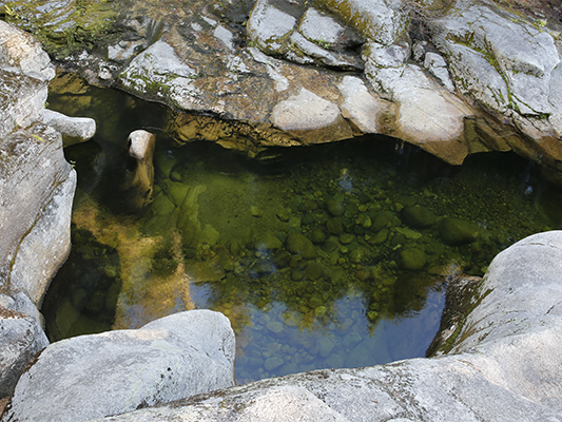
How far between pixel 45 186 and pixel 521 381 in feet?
15.6

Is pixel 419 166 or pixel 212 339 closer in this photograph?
pixel 212 339

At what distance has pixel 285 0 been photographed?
27.4 ft

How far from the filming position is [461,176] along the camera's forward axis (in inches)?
263

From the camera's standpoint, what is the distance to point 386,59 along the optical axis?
7533mm

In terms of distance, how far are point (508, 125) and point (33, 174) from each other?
731 cm

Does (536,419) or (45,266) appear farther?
(45,266)

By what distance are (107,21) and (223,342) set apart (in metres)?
7.55

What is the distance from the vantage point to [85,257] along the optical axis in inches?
199

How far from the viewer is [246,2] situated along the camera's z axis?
894 cm

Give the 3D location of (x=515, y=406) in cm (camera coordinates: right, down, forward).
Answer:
(142, 119, 237)

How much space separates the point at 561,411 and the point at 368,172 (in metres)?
4.68

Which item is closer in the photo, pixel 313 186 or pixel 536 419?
pixel 536 419

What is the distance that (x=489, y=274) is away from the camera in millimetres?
4351

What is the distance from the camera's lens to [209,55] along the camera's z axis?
7.76 metres

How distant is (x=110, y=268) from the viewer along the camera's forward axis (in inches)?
197

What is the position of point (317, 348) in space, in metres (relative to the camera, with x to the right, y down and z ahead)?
(0.43, 1.59, 4.51)

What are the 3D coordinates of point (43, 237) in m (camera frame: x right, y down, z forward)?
(-2.63, 0.30, 4.36)

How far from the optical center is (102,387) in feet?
7.71

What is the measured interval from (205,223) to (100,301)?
1696mm

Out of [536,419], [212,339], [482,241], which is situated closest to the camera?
[536,419]

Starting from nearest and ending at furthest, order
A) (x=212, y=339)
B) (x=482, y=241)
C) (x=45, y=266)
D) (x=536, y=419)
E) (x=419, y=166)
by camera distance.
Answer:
(x=536, y=419) → (x=212, y=339) → (x=45, y=266) → (x=482, y=241) → (x=419, y=166)

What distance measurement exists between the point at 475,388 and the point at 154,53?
7.63 m
